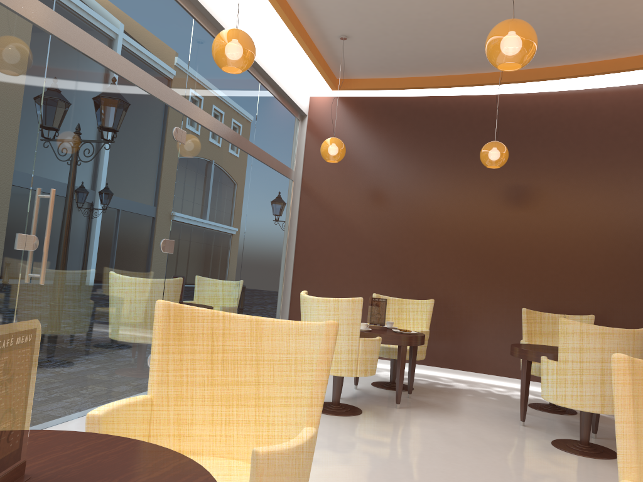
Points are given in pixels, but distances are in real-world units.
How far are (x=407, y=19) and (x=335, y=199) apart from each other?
2.80 meters

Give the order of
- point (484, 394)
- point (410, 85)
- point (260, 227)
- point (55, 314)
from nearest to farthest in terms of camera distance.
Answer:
point (55, 314), point (484, 394), point (260, 227), point (410, 85)

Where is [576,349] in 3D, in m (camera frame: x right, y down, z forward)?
(1.89, 0.81, 4.13)

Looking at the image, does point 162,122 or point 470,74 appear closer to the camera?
point 162,122

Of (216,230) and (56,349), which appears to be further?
(216,230)

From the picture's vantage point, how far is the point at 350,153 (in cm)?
802

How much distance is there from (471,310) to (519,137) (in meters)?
2.36

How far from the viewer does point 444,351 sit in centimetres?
739

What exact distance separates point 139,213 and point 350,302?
6.10 ft

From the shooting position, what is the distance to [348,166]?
8013 millimetres

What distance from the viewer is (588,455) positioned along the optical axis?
416 cm

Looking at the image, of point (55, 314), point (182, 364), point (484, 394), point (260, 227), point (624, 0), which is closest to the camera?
point (182, 364)

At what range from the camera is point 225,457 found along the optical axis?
2058 millimetres

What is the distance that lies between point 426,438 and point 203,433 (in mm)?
2648

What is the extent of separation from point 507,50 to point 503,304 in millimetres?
4587

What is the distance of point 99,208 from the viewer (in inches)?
158

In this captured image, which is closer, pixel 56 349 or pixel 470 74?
pixel 56 349

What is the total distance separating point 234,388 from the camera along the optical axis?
2.10 m

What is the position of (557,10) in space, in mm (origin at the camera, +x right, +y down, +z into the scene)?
(2346, -2290, 5527)

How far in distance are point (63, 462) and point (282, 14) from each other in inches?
213

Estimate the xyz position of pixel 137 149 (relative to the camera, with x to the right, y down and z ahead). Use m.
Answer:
(-1.45, -0.72, 4.40)

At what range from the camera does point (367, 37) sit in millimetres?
6539

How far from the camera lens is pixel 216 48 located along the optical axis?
3695 mm
